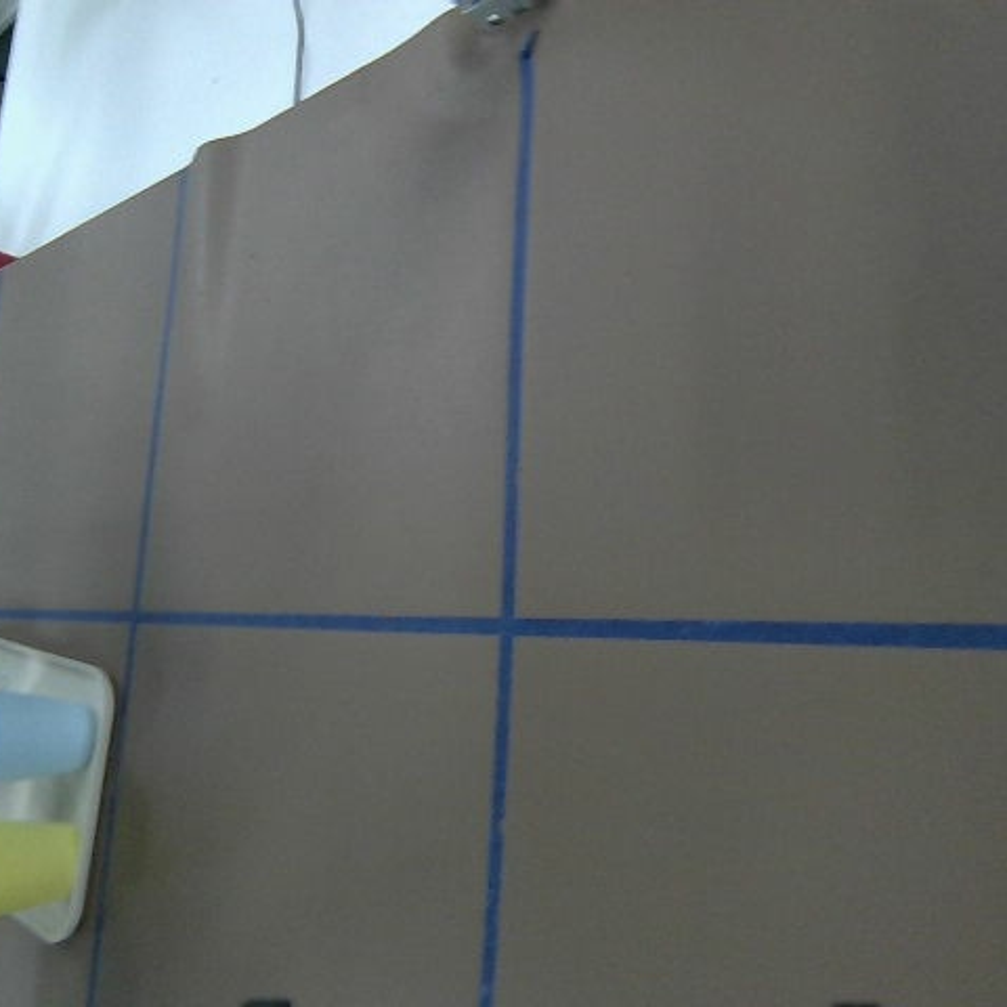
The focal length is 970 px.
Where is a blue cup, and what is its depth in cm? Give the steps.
Pixel: (17, 735)
Opposite edges: (28, 695), (28, 777)
Apparent size = 777 - 695 = 82 px
Real size ≈ 6.2 cm
Distance = focal length × real size / apparent size = 970 × 6.2 / 82 = 73.3 cm
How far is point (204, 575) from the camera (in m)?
0.727
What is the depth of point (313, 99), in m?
0.735
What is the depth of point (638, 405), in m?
0.487
